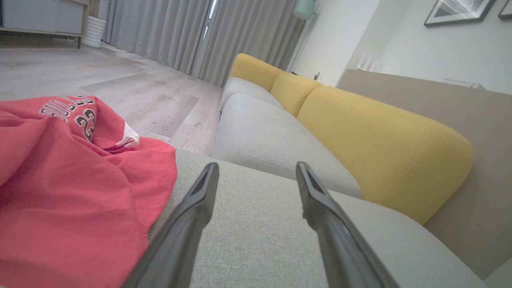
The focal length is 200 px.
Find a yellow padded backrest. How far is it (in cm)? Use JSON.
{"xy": [406, 155], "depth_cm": 71.0}
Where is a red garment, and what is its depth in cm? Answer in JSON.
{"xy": [88, 183], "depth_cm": 14.7}
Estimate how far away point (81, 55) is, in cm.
193.5
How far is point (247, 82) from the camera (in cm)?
238.9
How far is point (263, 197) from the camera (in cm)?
36.3
